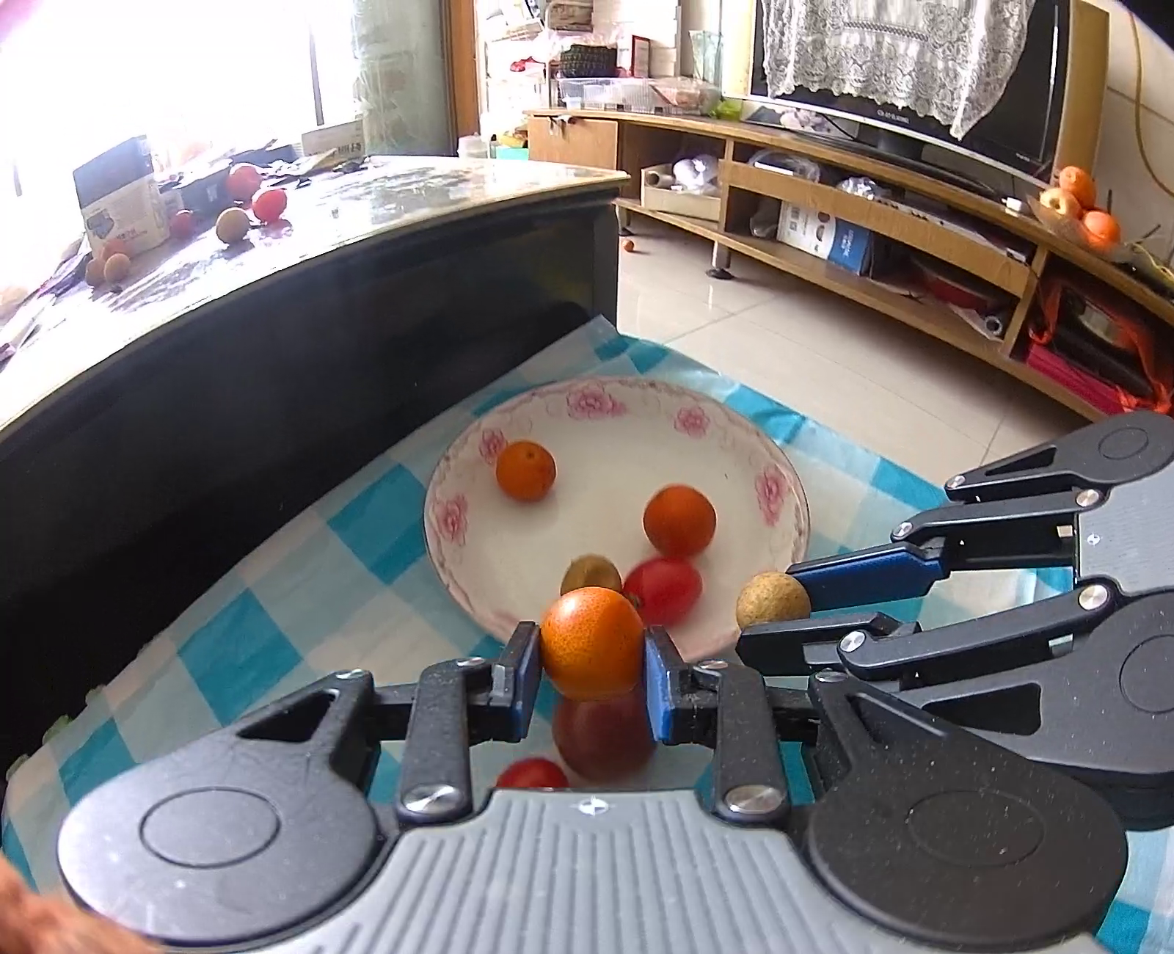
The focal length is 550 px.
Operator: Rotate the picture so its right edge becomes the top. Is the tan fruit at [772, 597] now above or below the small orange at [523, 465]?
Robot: above
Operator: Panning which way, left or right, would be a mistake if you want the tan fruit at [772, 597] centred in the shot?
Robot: left
